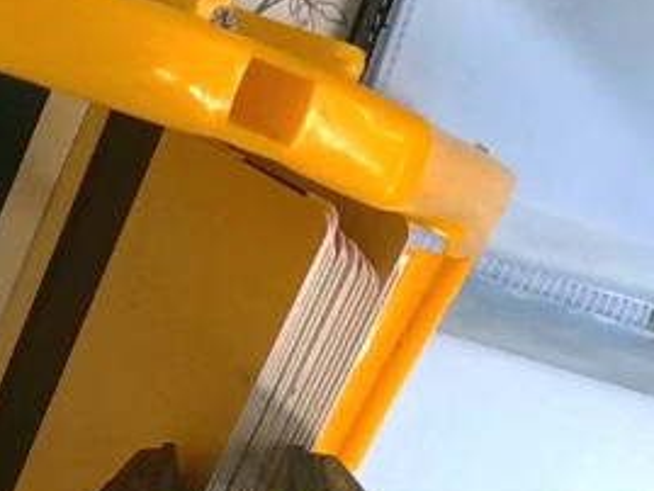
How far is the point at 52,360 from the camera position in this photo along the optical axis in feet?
0.54

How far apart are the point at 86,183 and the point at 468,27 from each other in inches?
2.67

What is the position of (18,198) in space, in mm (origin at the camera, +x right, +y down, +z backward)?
(-51, -8, -170)

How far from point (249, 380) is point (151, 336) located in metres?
0.02

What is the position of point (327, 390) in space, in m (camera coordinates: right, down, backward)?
(0.000, 0.019, -0.137)

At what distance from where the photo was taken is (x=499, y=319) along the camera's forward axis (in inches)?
7.83

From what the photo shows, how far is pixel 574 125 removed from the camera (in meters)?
0.19

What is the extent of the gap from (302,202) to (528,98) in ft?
0.23

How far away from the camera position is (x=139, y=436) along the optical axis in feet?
0.48

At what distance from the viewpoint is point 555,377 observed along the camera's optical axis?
20.4 cm

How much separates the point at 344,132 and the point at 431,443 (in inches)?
4.38

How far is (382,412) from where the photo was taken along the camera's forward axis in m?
0.15

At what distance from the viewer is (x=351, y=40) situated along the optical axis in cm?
17.9

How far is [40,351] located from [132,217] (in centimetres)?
3.0

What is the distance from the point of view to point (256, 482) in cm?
13.7

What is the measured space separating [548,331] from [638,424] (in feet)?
0.10

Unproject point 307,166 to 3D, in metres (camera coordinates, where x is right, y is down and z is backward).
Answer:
(-0.002, -0.008, -0.104)

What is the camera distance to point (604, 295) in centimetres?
21.0

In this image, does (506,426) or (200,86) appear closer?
(200,86)
